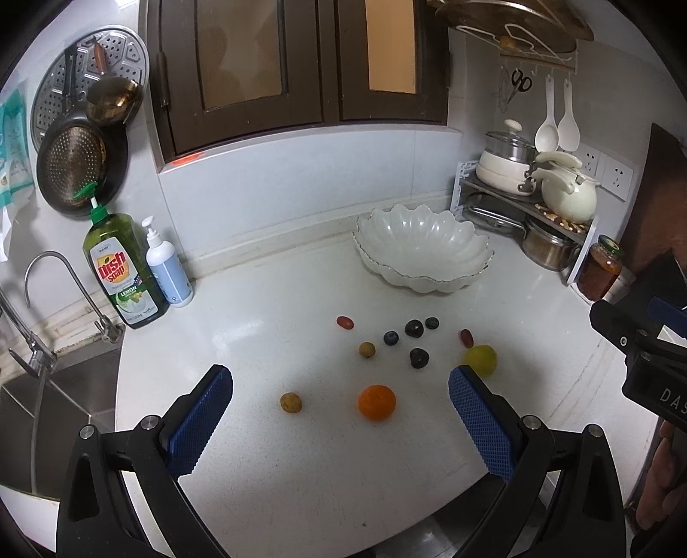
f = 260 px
Estimate the distance from the camera to point (485, 163). In centimeters, please. Round it. 54 centimeters.
What's the range from the camera to point (272, 482) (centimeters)? Round it. 24 centimeters.
Which is the more faraway one, point (308, 345) or point (534, 268)? Point (534, 268).
What depth does the camera see point (472, 382) at (centimeters)? Round it. 9 centimeters.
